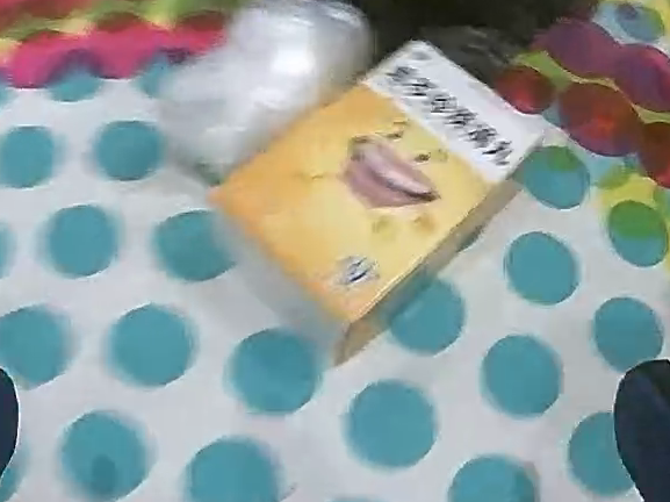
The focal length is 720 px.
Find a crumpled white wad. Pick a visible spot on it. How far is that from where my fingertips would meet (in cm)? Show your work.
Where the fingertips would meet: at (314, 347), depth ≈ 13.1 cm
Crumpled white wad: at (263, 70), depth ≈ 20.2 cm
Forward = object depth − fingertip depth = 20.2 − 13.1 = 7.1 cm
Right of the fingertips ≈ -1.5 cm
Down from the fingertips ≈ -6.0 cm
Straight-line distance = √(forward² + right² + down²) = √(7.1² + (-1.5)² + (-6.0)²) = 9.4 cm
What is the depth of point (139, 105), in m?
0.237
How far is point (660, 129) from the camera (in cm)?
24.6
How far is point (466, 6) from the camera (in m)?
0.226
